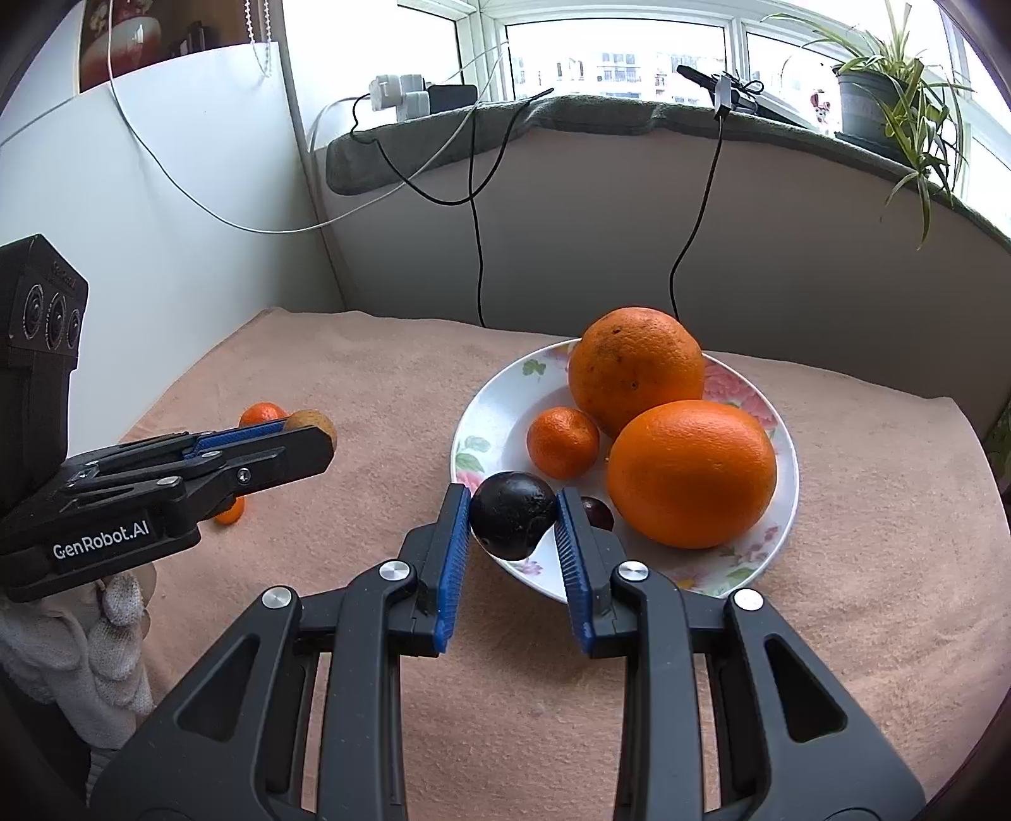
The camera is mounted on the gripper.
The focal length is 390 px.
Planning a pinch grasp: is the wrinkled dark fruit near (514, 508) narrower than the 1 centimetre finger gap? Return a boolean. false
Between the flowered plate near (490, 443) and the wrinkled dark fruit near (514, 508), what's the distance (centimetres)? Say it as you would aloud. ten centimetres
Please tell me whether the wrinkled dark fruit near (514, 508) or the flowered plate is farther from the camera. the flowered plate
